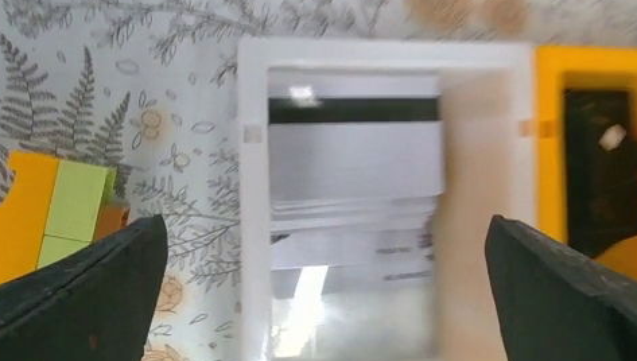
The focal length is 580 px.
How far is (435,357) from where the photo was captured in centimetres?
30.8

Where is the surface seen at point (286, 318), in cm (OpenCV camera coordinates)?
(-1.6, 6.9, 29.3)

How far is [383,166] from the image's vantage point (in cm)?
28.3

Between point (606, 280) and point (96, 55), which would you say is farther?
point (96, 55)

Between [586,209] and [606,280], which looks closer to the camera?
[606,280]

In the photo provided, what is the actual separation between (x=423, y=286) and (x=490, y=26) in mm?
146

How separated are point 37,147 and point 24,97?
0.02 metres

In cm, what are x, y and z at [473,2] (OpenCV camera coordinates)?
(8.5, -9.8, 31.1)

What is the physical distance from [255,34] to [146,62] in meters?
0.05

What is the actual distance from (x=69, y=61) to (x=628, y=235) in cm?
30.0

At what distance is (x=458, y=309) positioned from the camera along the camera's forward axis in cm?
29.3

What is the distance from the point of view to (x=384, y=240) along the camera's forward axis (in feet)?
0.99

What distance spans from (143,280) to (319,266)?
0.559 feet

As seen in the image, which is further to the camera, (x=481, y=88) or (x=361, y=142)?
(x=361, y=142)

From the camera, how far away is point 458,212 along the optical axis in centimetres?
28.1

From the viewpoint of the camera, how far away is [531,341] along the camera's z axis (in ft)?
0.39

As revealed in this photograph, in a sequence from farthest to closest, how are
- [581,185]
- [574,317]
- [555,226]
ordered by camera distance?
[581,185]
[555,226]
[574,317]

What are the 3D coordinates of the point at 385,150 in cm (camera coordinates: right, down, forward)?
(3.3, -1.5, 28.2)

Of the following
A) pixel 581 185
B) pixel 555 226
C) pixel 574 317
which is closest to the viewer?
pixel 574 317

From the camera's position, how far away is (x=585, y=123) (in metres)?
0.30

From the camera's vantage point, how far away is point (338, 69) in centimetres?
27.7

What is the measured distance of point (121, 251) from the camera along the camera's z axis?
11.9cm

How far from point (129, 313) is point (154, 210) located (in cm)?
16.2
